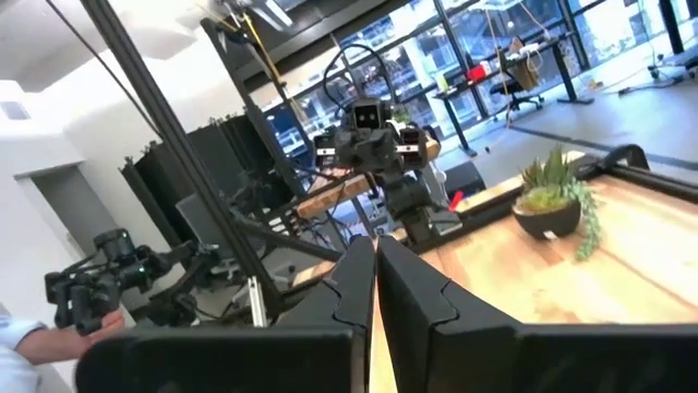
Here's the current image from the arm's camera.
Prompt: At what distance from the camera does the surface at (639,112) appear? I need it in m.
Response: 2.98

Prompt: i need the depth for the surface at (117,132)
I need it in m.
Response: 4.25

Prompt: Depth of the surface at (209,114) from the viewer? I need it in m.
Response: 4.40

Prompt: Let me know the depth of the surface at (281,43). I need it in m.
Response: 4.51

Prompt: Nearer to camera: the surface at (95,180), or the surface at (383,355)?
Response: surface at (383,355)

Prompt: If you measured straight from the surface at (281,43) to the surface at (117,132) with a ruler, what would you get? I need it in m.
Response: 2.29

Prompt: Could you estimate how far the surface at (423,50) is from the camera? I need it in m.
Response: 4.40

